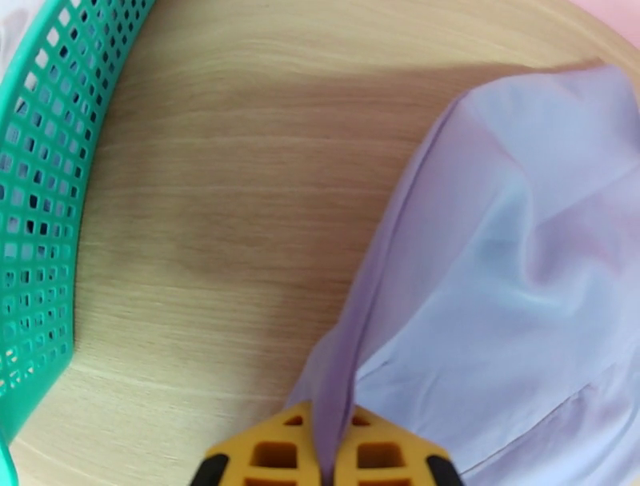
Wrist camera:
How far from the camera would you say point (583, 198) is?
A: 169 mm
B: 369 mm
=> A
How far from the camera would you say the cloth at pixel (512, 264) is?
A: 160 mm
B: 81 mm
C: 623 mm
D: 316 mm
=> A
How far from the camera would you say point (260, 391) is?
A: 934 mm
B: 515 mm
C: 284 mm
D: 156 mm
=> D
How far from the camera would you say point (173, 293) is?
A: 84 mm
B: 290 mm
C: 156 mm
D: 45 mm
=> C
